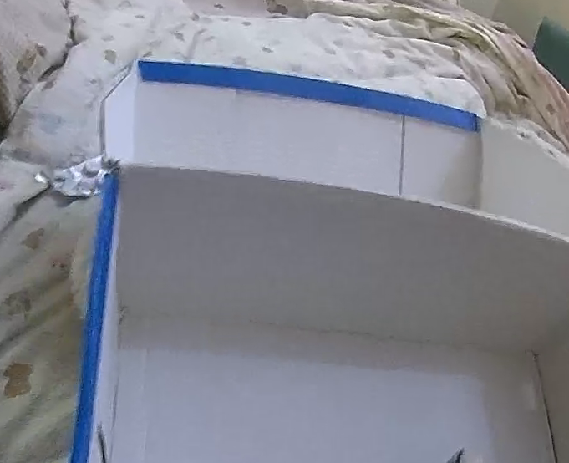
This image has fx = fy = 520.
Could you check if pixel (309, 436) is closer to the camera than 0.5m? yep
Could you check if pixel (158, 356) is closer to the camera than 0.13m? nope
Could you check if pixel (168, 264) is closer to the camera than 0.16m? nope
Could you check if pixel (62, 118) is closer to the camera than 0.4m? nope
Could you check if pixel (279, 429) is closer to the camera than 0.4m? yep
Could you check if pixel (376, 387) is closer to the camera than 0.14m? nope
